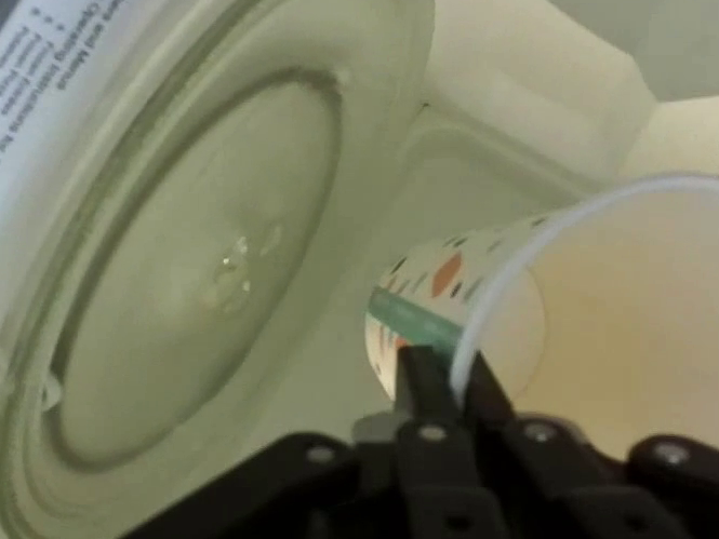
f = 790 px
Query: Looking at this photo, what's the depth of point 649,294?
Result: 8.8 inches
Query: Tell me how far into the scene the tilted cup @ 631,310 sits, measured from the camera.
Result: 9.1 inches
Query: What's the camera's distance to point 369,34?
Result: 12.7 inches
